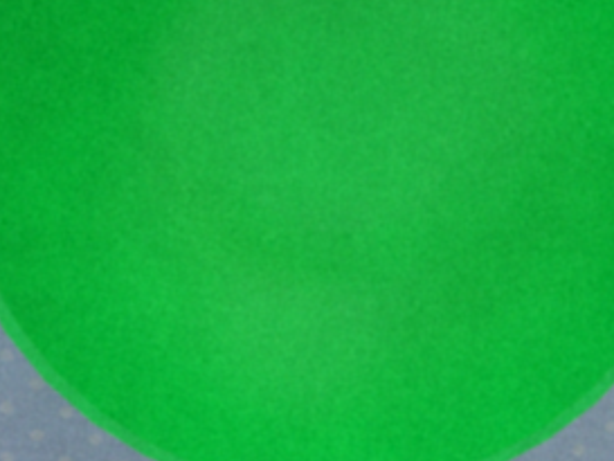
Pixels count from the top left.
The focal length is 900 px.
Is the bowl at <329, 127> out past 30 cm from the camera?
no

Not the pixel distance, the real one: how far is the bowl at <329, 127> from the point at <597, 82>?
It comes to 6.2 cm.

Estimate the distance from the camera to the point at <558, 64>.
It's about 19.1 cm away.

Compute the norm of the vector from the point at <576, 127> to the point at <509, 358>.
My estimate is 5.4 cm.

depth from camera for the point at <576, 127>
Close to 19.3 cm.

Tell me the distance between the camera and the point at <597, 82>.
Roughly 18.5 cm from the viewpoint.

Report the depth value at the point at <509, 358>.
Somewhere near 19.9 cm.

